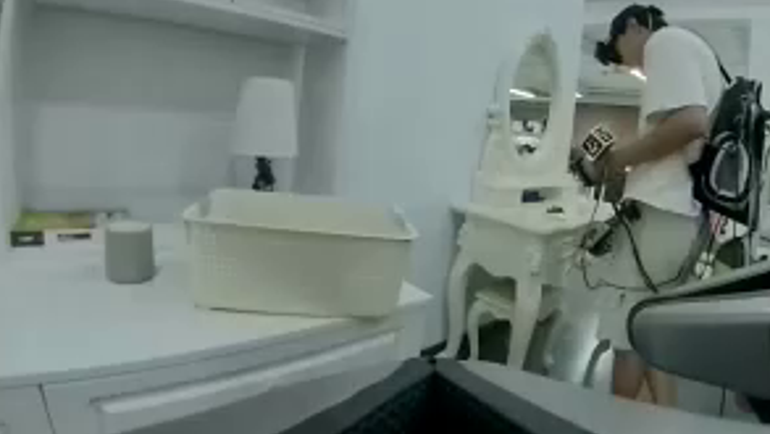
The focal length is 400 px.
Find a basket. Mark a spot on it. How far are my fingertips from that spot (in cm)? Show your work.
Where the fingertips would meet: at (452, 349), depth ≈ 11.0 cm
Basket: at (264, 251), depth ≈ 54.8 cm
Ahead = object depth - fingertip depth = 54.8 - 11.0 = 43.8 cm
Right of the fingertips ≈ -24.2 cm
Down from the fingertips ≈ 7.0 cm
Distance = √(ahead² + right² + down²) = √(43.8² + (-24.2)² + 7.0²) = 50.5 cm
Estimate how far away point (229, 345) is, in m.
0.47
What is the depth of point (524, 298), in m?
1.40
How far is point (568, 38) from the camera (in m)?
2.14
